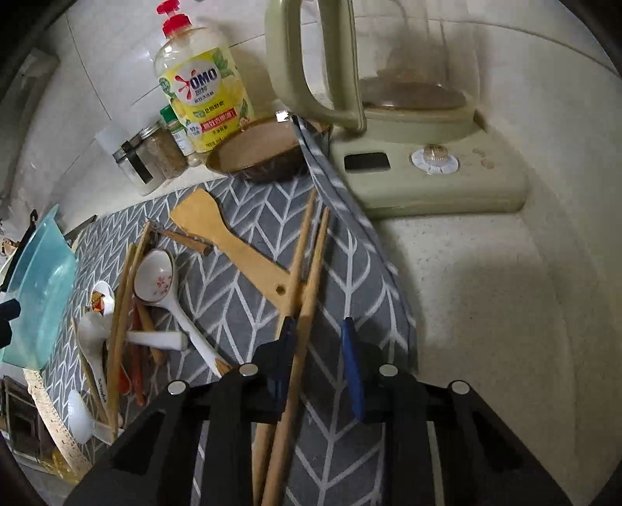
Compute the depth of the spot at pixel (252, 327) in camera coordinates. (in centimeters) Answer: Looks like 14.6 cm.
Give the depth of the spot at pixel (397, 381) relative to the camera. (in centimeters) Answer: The camera is 7.2 cm from the spot at pixel (397, 381).
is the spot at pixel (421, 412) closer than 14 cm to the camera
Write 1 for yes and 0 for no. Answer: 1
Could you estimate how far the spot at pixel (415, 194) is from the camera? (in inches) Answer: Close to 5.8 in.
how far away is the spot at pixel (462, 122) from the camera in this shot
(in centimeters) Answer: I'd say 14.8 cm.
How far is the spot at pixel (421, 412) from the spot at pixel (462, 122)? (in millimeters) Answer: It comes to 210 mm.
